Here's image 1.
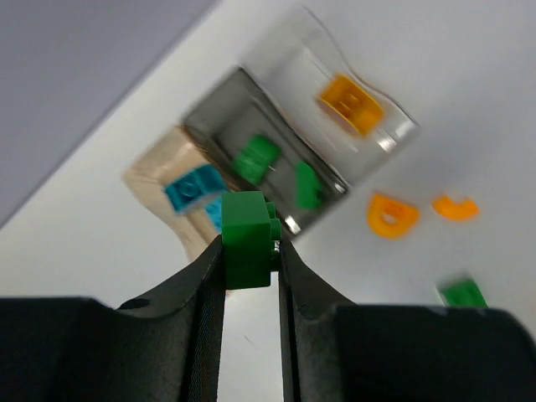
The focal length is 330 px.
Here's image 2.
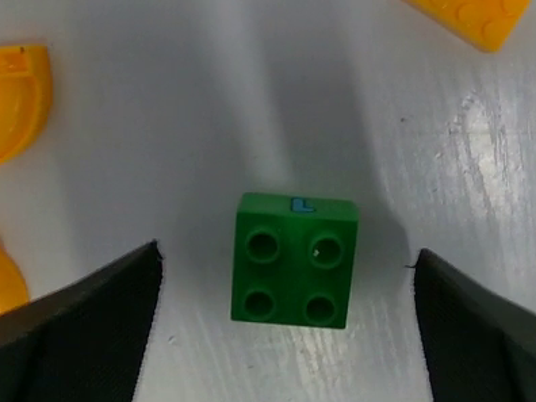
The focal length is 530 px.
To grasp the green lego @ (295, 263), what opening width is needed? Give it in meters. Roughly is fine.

0.03

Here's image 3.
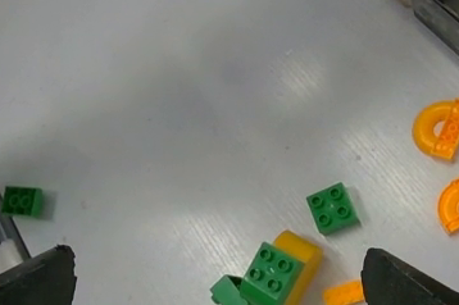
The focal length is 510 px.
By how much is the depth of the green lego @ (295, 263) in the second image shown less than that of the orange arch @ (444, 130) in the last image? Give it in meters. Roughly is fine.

0.25

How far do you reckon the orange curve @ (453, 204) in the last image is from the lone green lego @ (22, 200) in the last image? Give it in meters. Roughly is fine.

0.42

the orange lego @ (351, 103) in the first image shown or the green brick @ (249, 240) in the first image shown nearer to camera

green brick

